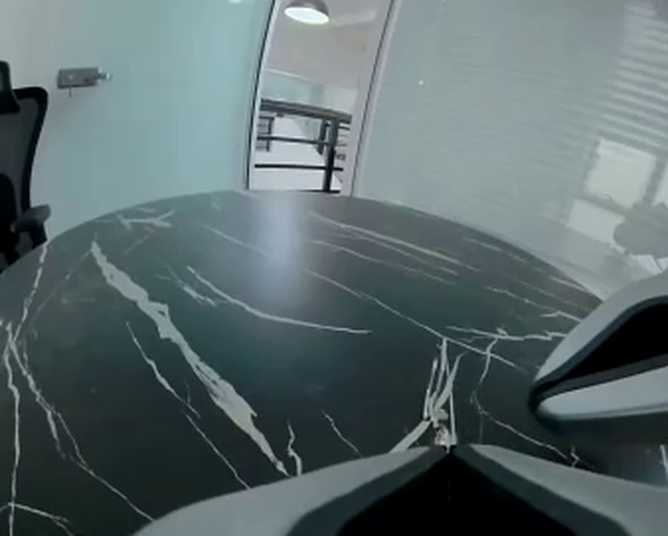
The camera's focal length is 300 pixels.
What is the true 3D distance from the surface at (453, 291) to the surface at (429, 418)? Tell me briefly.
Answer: Just about 188 millimetres.
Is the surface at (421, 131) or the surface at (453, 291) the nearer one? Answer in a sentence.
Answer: It looks like the surface at (453, 291) is nearer.
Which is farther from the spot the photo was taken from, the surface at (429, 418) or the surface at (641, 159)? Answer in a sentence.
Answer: I think the surface at (641, 159).
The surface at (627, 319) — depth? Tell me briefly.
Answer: Looks like 94 millimetres.
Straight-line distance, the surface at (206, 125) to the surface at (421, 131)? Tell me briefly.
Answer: Somewhere around 1187 millimetres.
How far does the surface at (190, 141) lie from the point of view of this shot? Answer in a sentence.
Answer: It's roughly 1473 millimetres from the lens.
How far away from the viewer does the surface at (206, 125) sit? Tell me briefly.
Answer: 1486 millimetres from the camera.
